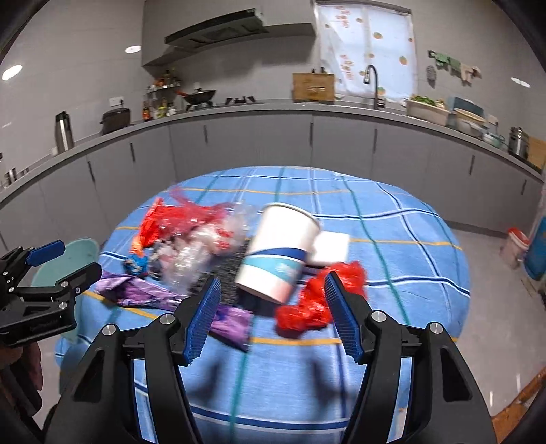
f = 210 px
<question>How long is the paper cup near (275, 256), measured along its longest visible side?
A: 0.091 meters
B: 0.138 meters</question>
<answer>A</answer>
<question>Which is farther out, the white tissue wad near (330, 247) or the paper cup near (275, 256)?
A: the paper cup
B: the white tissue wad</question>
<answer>B</answer>
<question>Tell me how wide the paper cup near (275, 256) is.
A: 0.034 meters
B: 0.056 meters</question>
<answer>B</answer>
